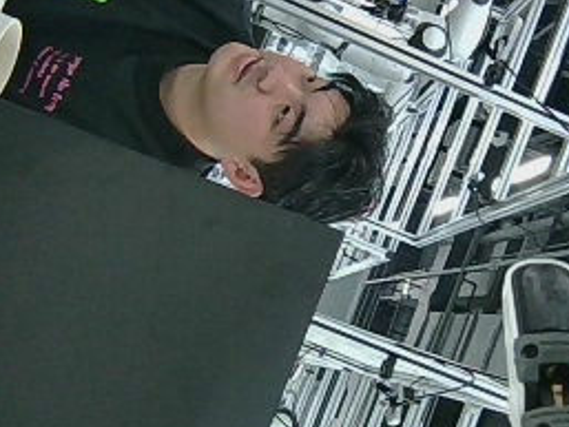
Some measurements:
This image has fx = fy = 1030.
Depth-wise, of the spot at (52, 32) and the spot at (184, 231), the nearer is the spot at (184, 231).
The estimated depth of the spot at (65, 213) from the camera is 0.68 m.
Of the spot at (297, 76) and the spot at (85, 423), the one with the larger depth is the spot at (297, 76).
